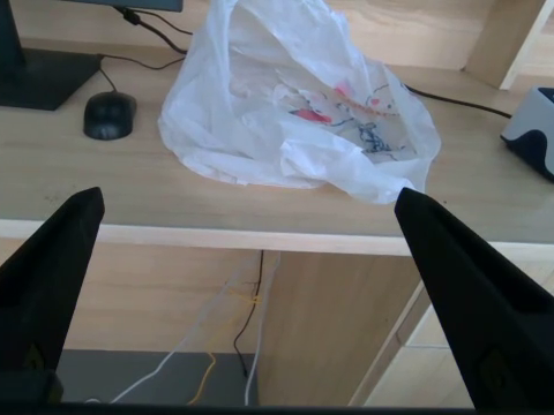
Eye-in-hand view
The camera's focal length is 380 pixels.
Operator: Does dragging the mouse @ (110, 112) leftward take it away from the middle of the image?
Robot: yes
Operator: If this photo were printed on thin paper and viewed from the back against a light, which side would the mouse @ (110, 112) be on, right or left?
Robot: right
